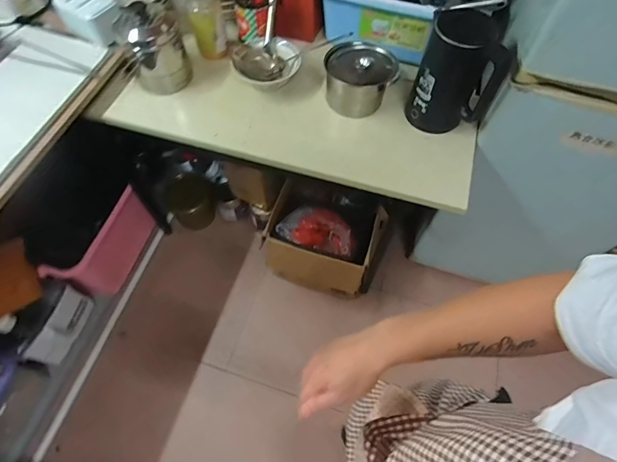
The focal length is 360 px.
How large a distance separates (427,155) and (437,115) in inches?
4.01

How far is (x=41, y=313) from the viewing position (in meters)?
1.215

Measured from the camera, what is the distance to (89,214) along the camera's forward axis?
1.338m

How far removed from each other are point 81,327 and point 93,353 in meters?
0.152

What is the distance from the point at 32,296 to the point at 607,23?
5.462 ft

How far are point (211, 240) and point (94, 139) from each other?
0.634 metres

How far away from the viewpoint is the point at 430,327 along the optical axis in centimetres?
43.5

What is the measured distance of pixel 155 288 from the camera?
1.621m

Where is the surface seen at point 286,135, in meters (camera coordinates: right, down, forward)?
(-0.060, -0.257, 0.984)

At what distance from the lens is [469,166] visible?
928mm

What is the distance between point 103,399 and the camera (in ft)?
4.760

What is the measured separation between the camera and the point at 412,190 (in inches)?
37.85

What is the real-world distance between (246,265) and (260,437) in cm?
68.0

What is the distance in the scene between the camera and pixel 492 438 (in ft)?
1.020

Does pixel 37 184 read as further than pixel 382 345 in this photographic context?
Yes

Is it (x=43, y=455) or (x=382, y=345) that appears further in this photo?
(x=43, y=455)

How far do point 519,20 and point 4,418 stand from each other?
190.4 centimetres

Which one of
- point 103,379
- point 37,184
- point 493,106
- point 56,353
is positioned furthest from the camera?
point 103,379

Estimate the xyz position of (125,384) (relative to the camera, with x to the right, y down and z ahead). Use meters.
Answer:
(-0.758, 0.636, 1.511)

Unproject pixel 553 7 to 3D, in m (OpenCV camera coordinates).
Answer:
(0.487, -0.443, 0.722)

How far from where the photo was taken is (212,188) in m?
1.652

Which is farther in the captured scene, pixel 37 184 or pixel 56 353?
pixel 56 353

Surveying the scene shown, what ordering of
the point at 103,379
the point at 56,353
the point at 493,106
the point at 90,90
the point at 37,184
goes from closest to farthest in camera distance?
the point at 493,106 → the point at 90,90 → the point at 37,184 → the point at 56,353 → the point at 103,379
